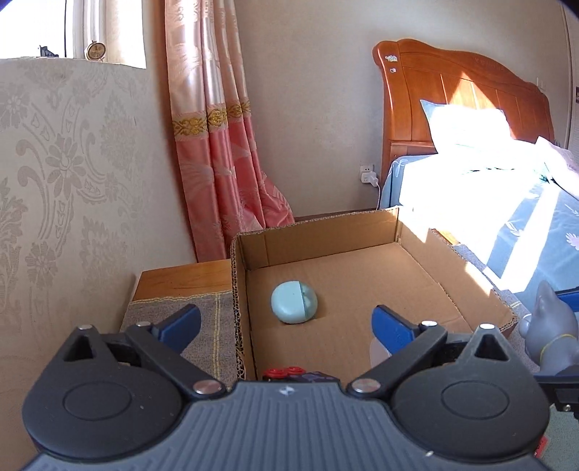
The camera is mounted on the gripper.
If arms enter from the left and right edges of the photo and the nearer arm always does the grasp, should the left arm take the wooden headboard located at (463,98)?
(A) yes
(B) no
B
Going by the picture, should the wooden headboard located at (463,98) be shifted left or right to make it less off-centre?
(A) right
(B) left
B
